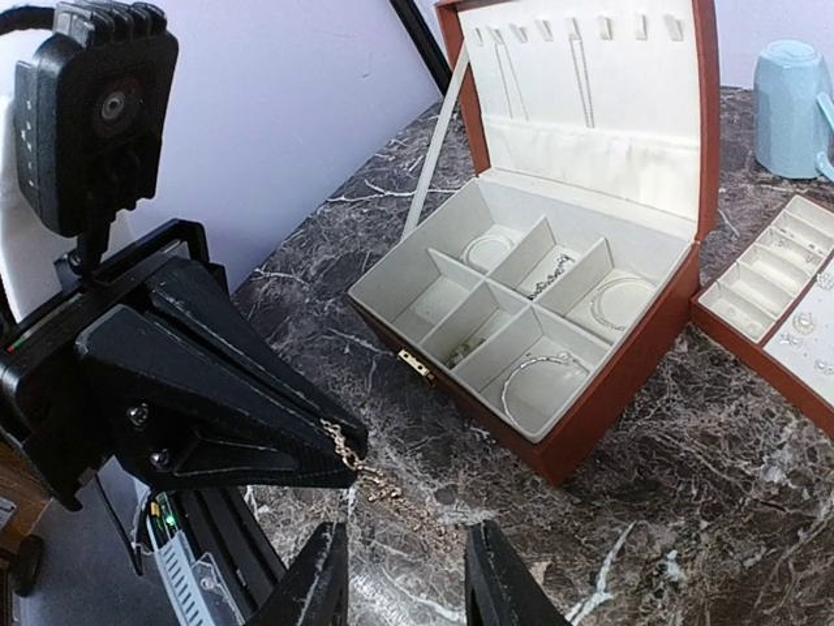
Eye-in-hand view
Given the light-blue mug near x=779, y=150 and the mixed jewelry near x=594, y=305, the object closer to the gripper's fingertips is the mixed jewelry.
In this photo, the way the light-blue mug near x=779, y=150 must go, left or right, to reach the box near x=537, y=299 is left.
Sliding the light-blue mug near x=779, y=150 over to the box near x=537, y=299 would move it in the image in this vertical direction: down.
